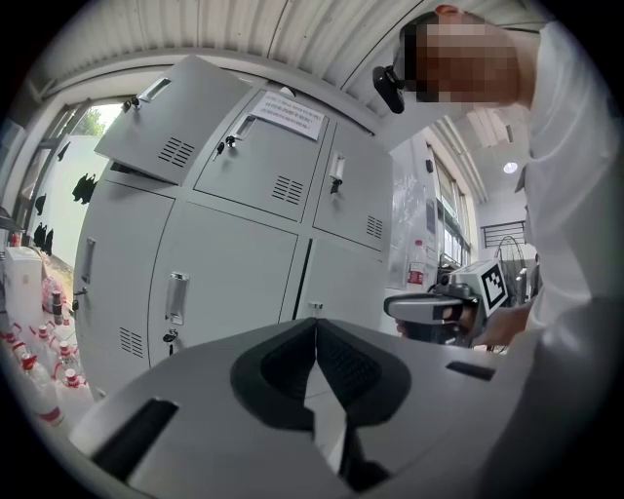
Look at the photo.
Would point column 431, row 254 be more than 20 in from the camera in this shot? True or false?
true

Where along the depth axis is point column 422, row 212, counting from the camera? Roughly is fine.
approximately 76 cm

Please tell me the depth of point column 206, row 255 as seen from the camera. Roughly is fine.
approximately 26 cm

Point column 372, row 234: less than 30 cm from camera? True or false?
false

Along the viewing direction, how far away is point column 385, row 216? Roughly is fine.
approximately 48 cm

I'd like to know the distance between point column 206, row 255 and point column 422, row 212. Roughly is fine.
approximately 103 cm

